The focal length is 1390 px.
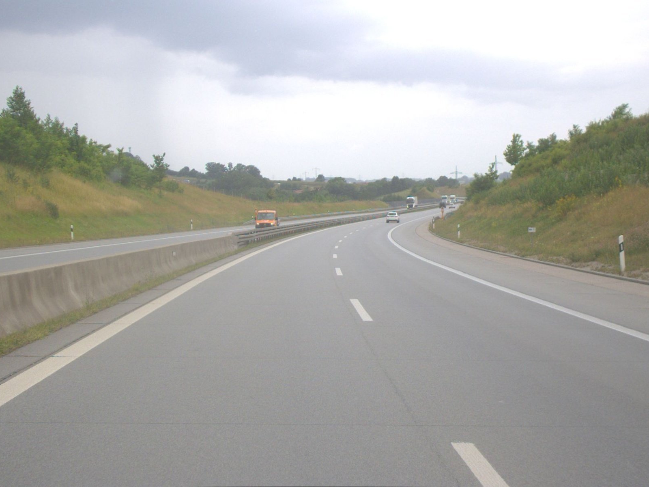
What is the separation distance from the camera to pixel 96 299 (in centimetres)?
2334

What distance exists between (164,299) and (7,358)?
10.9 m

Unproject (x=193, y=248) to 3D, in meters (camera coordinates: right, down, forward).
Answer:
(-4.05, 0.16, 42.78)

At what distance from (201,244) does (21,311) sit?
1085 inches

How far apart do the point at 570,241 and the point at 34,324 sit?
4357cm

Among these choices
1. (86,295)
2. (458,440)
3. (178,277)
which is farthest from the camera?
(178,277)

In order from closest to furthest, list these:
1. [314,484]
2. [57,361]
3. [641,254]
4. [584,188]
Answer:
[314,484] < [57,361] < [641,254] < [584,188]

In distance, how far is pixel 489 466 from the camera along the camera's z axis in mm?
8878

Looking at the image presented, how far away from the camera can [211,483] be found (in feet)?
26.7

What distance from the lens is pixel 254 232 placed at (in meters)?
71.2

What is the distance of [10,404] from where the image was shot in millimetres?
11403

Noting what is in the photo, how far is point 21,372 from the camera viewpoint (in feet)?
44.8

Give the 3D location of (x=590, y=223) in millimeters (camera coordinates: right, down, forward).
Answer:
(12332, -935, 64658)

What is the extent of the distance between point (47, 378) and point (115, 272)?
13.5 metres

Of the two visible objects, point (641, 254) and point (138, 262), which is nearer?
point (138, 262)

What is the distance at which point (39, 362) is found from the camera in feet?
48.2

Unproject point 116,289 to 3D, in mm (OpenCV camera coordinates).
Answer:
(-3880, 861, 25873)

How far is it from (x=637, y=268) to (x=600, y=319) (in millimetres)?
18656

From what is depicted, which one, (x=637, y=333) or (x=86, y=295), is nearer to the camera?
(x=637, y=333)

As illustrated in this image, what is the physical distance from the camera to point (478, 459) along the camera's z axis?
9031 millimetres

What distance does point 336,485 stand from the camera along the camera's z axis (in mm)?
8027

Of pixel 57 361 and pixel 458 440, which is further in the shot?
pixel 57 361

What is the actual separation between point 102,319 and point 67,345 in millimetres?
4364
